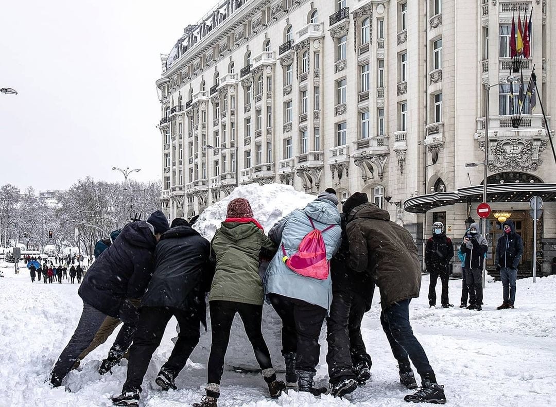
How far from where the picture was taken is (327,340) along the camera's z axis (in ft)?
18.8

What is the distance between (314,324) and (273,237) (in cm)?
91

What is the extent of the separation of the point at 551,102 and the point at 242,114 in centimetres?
2794

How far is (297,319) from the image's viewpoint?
5570 millimetres

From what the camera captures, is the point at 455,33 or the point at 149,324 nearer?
the point at 149,324

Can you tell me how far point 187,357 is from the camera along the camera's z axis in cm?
588

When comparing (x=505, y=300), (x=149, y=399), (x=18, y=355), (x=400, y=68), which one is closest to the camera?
(x=149, y=399)

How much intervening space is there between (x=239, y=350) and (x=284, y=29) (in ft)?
134

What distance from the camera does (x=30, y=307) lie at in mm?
14781

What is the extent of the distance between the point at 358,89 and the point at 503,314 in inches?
992

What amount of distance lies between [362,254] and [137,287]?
6.72ft

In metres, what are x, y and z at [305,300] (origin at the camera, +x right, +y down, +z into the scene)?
(0.24, 0.83, 5.50)

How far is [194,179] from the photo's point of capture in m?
62.8

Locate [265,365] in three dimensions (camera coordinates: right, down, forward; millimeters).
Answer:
(-110, 1408, 5605)

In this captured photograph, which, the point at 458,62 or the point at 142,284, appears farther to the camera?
the point at 458,62

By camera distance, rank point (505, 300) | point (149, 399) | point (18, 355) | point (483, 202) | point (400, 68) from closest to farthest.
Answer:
point (149, 399), point (18, 355), point (505, 300), point (483, 202), point (400, 68)

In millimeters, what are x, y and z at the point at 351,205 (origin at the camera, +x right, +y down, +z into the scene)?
(692, 14, 6031)

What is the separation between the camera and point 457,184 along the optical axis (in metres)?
28.7

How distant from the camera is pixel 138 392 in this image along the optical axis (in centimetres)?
524

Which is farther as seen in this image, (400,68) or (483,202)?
(400,68)

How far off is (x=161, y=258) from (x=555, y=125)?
26467 mm

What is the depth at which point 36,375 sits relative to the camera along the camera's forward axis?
233 inches

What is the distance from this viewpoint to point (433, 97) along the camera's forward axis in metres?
30.5
